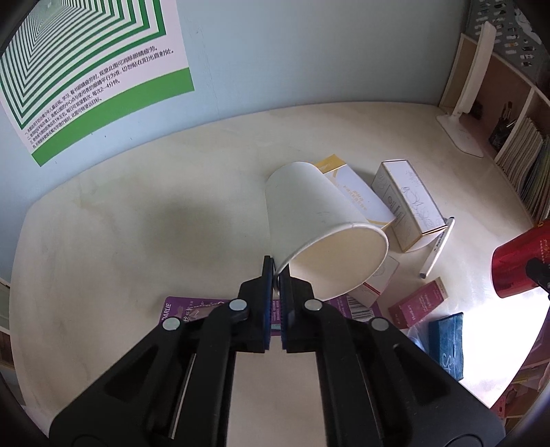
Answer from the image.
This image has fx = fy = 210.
does the dark red box at (419, 303) sit further than 90 mm away from the lens
Yes.

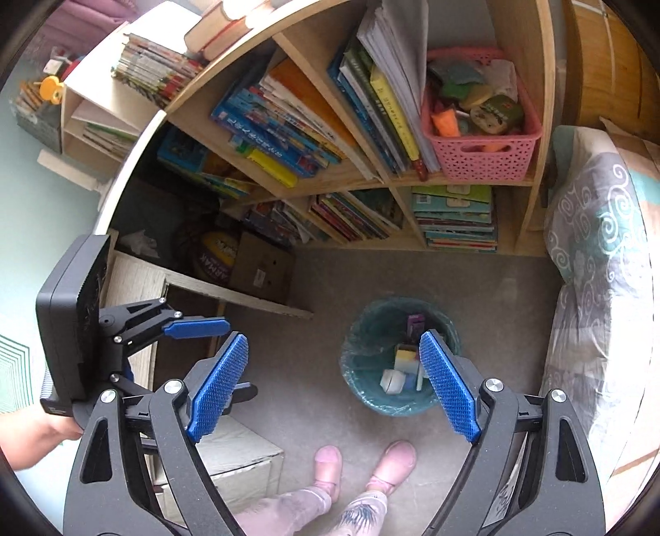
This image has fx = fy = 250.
does the point at (449, 405) sit further than 110 mm away from the lens
No.

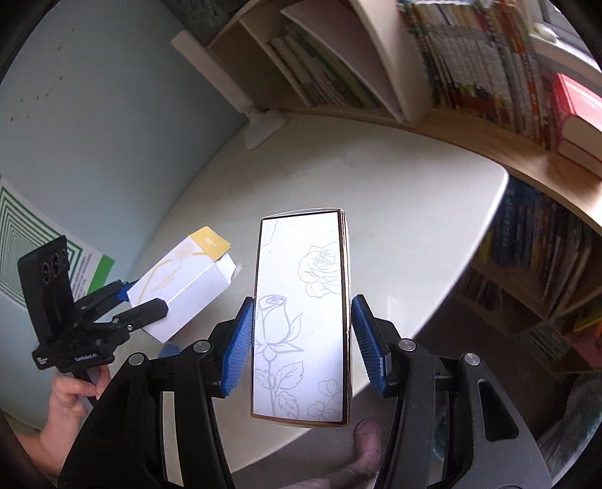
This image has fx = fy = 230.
does the point at (239, 295) sit further than 700 mm away from the lens
No.

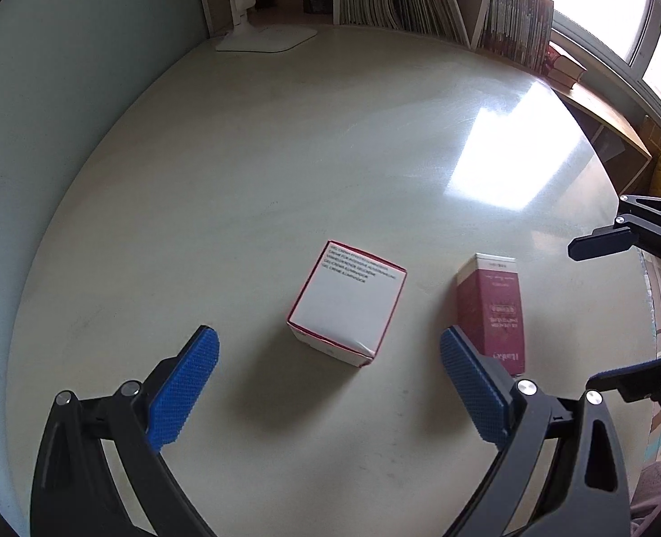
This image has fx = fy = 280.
does the point at (476, 218) sit further than 75 mm away from the lens
Yes.

